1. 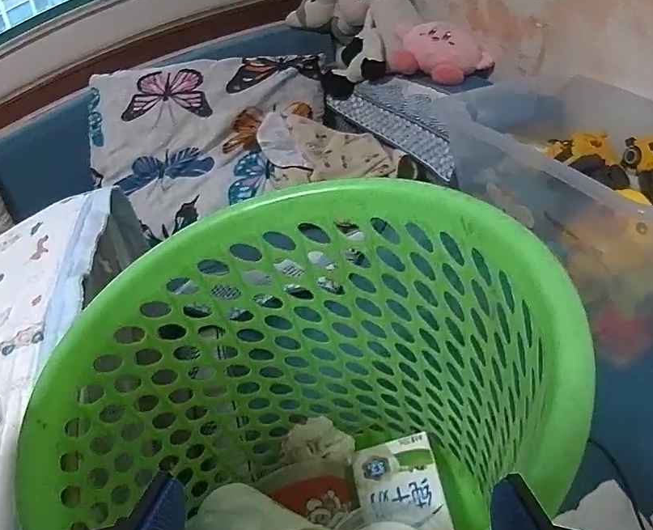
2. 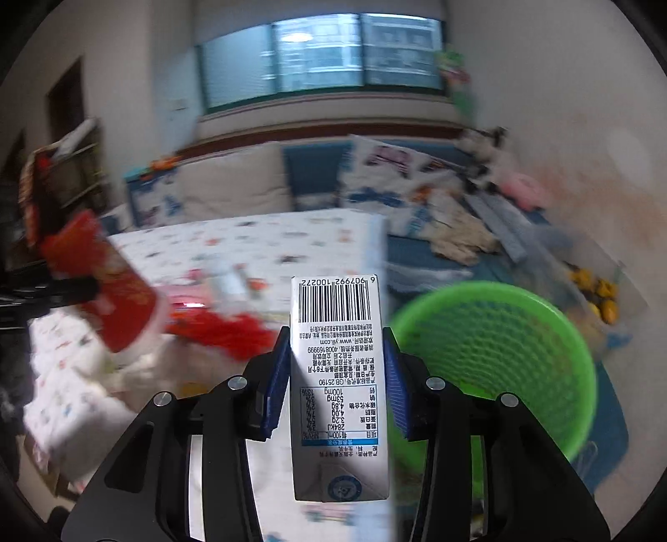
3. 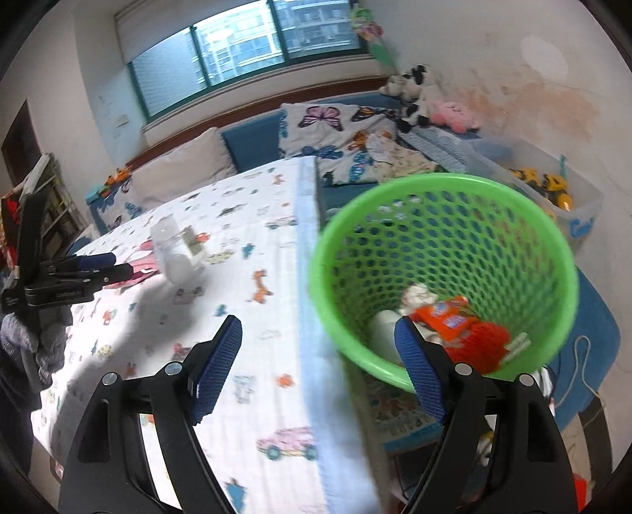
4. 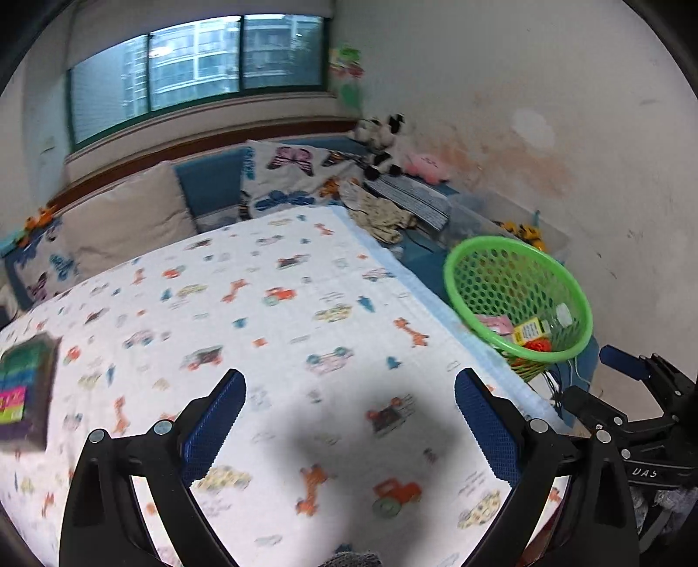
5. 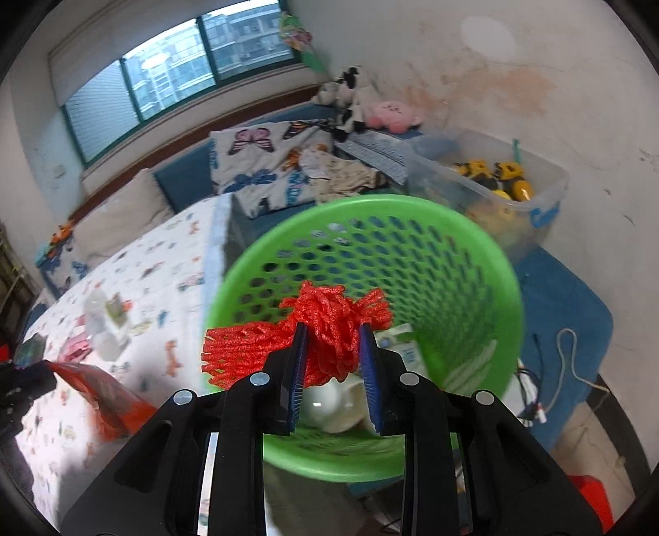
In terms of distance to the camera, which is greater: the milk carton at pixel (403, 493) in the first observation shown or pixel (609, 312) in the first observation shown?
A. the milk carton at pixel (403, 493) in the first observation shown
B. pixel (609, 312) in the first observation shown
B. pixel (609, 312) in the first observation shown

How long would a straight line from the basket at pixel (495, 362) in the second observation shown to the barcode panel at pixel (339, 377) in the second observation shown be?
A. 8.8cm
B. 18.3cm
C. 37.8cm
C. 37.8cm

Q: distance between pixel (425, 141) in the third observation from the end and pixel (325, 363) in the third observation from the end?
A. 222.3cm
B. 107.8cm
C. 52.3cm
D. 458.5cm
B. 107.8cm

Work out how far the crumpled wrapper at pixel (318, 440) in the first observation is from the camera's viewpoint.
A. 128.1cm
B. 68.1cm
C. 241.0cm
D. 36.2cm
D. 36.2cm

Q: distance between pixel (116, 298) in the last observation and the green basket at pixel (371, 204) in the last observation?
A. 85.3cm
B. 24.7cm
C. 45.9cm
C. 45.9cm

